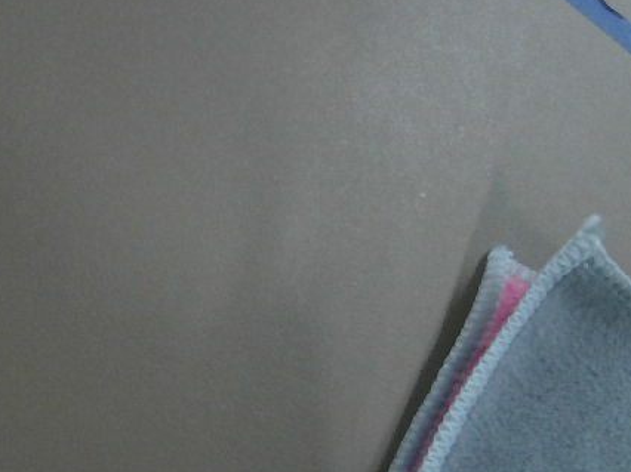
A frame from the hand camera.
| nearer item, the surface at x=431, y=130 vs the surface at x=70, y=264 | The surface at x=70, y=264 |
| 3D dist the surface at x=70, y=264 to the surface at x=245, y=443 | 5.6 cm |
| distance from the surface at x=495, y=30 to the surface at x=129, y=151 | 11.4 cm |
| distance between the surface at x=431, y=130 and the surface at x=137, y=382 | 10.1 cm |
